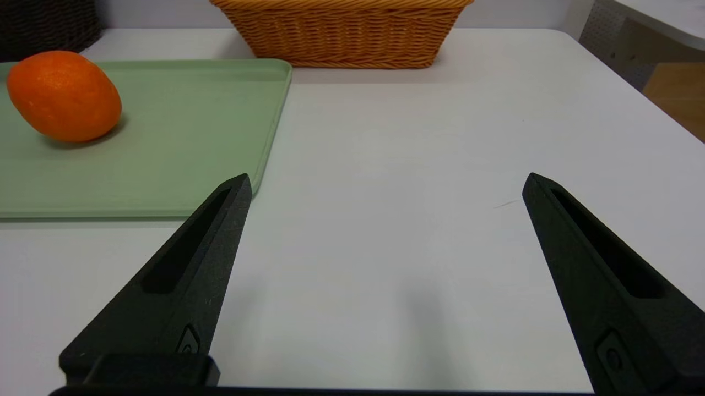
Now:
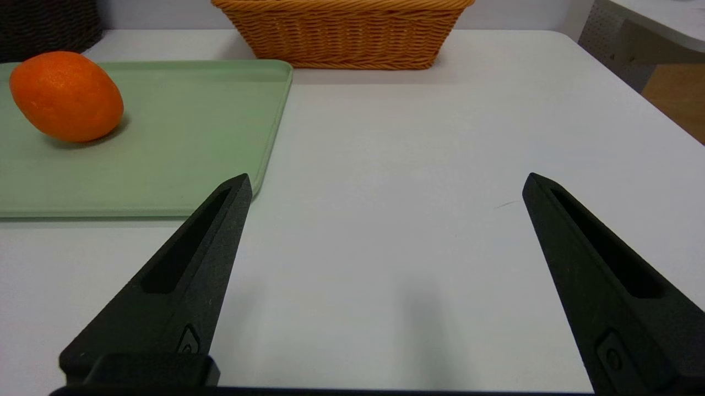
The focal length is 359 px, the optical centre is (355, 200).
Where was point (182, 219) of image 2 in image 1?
[182, 219]
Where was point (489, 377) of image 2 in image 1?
[489, 378]
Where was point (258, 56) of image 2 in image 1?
[257, 55]
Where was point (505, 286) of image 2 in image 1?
[506, 286]
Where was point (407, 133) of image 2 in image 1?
[407, 132]
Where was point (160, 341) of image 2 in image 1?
on the gripper
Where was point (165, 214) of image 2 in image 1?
[166, 214]
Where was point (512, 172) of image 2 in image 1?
[511, 172]
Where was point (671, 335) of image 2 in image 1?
on the gripper
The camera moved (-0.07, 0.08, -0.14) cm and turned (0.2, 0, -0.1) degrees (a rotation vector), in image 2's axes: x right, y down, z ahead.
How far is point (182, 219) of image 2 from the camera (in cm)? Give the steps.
Match in image 1: (182, 219)
Lens distortion: small
With the camera's turn undone = (182, 219) rotated by (-0.2, 0, 0.1) degrees = (182, 220)
Shift in y = 220 - 219 = 1 px, too small to triangulate
Depth ~ 25.9 cm
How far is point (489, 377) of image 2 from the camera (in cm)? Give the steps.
Match in image 1: (489, 378)
Lens distortion: small
With the camera's turn undone = (489, 378) rotated by (-0.2, 0, 0.1) degrees = (489, 380)
Shift in y = 380 - 377 = 3 px, too small to triangulate
Depth ~ 17.8 cm
